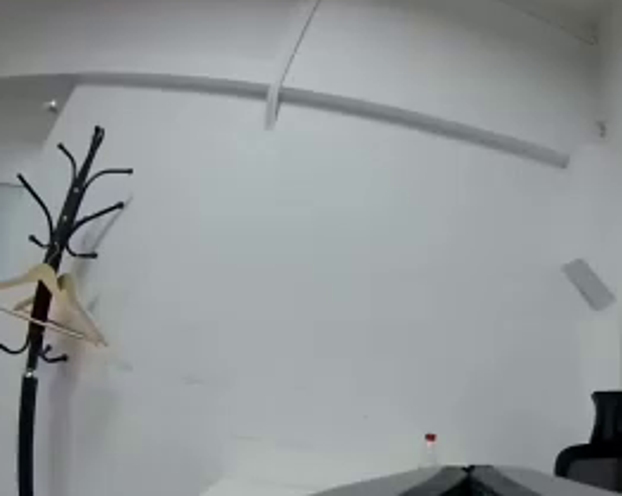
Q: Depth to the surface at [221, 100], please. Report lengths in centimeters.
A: ~163.7 centimeters
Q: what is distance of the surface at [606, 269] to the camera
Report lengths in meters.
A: ~1.007 meters
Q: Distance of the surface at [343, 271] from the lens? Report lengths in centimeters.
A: ~130.3 centimeters
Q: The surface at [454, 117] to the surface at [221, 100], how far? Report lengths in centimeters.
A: ~101.1 centimeters
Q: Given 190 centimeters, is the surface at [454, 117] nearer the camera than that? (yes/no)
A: yes
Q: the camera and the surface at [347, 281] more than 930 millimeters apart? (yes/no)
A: yes
